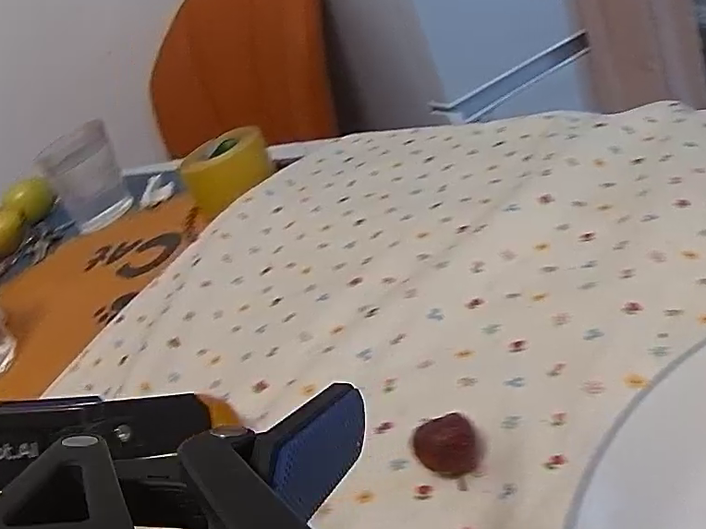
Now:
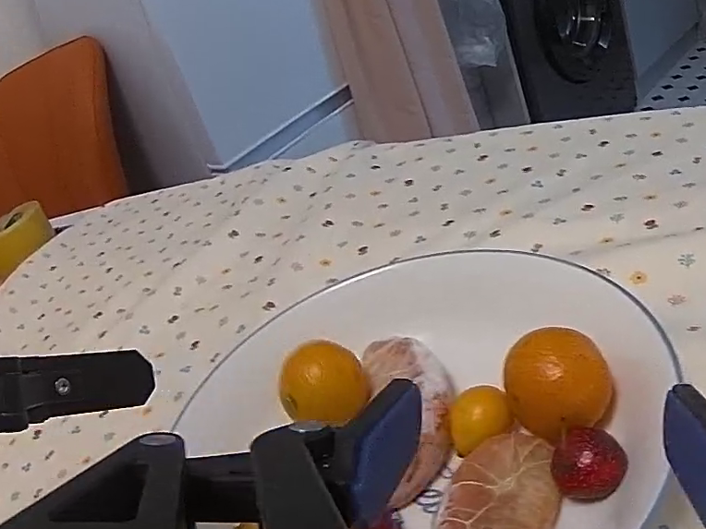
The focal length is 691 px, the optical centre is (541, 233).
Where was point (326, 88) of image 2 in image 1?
[562, 34]
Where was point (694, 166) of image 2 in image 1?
out of view
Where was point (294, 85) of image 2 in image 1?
[529, 27]
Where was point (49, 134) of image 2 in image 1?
[248, 54]
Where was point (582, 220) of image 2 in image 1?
out of view
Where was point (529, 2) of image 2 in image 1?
out of view
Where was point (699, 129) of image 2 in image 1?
out of view
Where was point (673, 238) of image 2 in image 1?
out of view
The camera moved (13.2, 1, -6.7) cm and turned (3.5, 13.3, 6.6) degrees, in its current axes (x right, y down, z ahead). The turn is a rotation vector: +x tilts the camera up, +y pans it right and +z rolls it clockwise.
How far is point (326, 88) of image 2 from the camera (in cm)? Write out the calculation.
Same point in image 1: (562, 34)
Lens distortion: too large to triangulate
Depth ~ 125.1 cm
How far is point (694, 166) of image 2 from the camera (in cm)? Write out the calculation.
Same point in image 1: out of view, so can't triangulate
Depth ~ 42.3 cm
